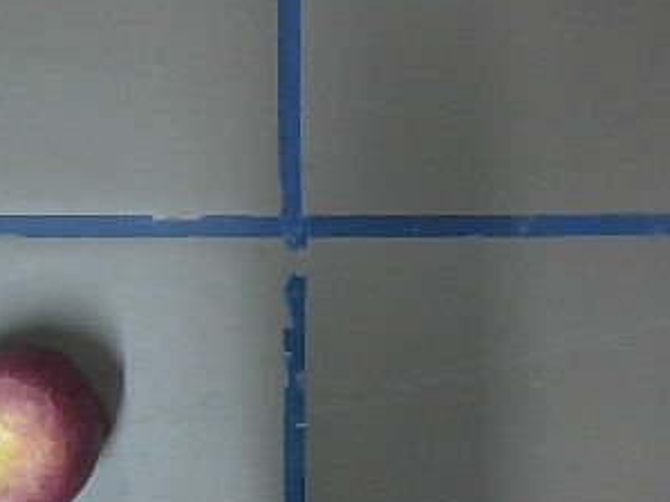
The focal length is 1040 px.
- Has the point at (610, 16) got more than 25 centimeters of space between it and the camera? True or false?
= True.
- What's the distance from my viewpoint to the point at (261, 39)? (Unit: centimeters) Roughly is fine. Leave out the unit.
= 45
- What's the distance from my viewpoint to the point at (119, 361)? (Unit: centimeters) Roughly is fine. Leave out the unit.
= 47
